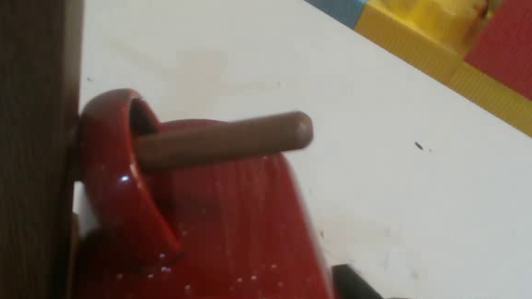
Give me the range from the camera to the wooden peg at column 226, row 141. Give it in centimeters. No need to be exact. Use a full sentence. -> Seen from the camera, the wooden peg at column 226, row 141 lies at a depth of 14 cm.
